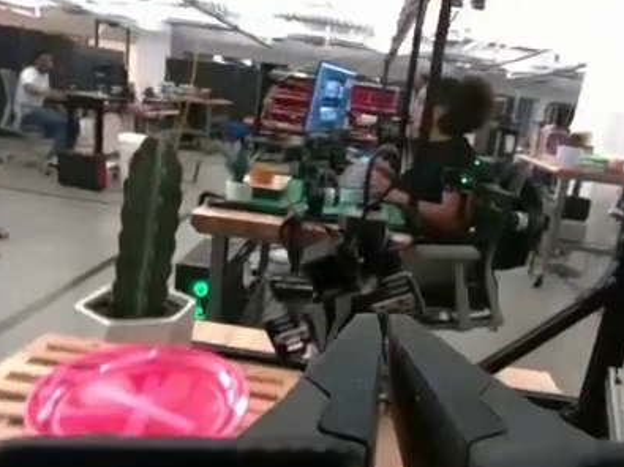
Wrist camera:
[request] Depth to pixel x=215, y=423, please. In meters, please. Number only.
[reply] 0.387
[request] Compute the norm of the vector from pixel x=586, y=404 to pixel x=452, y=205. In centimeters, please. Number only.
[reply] 153.6
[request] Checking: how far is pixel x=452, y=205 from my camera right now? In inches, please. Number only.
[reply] 87.1
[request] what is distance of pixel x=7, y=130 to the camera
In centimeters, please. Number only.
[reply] 566.2
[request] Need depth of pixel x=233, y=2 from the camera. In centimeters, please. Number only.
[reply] 530.5
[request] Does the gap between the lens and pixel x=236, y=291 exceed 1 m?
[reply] yes
